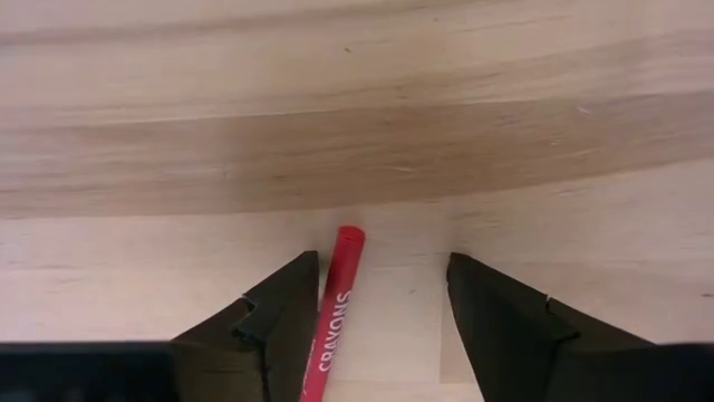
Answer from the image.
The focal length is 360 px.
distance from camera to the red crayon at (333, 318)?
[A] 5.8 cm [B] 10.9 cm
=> B
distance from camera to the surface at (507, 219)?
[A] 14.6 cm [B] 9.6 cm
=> B
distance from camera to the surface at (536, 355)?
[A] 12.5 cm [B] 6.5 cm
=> B
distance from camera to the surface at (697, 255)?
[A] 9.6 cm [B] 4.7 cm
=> A
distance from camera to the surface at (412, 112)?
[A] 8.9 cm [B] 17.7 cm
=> A
